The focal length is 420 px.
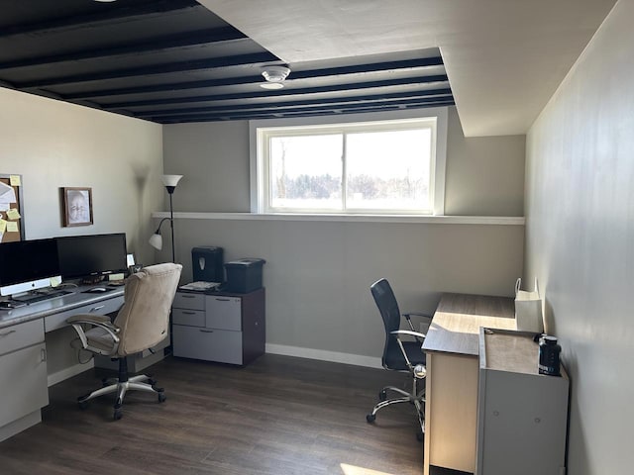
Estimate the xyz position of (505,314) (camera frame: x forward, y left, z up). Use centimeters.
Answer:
(320, -144, -58)

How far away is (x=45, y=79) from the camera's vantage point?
317 centimetres

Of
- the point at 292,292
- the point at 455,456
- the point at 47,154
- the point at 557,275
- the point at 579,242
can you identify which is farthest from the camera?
the point at 292,292

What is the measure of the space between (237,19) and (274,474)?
2.44m

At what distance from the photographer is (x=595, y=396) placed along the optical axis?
1.38 meters

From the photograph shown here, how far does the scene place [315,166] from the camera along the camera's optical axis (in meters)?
4.45

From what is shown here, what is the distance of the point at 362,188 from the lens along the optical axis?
14.1 feet

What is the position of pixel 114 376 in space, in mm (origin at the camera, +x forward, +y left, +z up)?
(3893, 1879, -1291)

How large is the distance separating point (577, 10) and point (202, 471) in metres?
2.88

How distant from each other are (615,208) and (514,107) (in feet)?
5.54

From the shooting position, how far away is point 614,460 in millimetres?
1157

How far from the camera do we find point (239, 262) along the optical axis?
422 cm

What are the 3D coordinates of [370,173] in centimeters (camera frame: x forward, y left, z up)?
(425, -55, 65)

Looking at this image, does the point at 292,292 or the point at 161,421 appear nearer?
the point at 161,421

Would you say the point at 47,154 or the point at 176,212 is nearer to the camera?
the point at 47,154

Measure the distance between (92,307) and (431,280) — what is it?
293 centimetres

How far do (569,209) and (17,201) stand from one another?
3.79 meters

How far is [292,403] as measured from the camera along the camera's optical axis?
3416 millimetres

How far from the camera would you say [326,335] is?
4305mm

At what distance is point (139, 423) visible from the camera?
3.10 metres

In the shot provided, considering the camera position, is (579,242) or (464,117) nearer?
(579,242)

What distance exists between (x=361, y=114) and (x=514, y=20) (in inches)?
110

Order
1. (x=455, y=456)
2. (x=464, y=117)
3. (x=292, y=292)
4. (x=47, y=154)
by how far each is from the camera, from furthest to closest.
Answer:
(x=292, y=292)
(x=47, y=154)
(x=464, y=117)
(x=455, y=456)
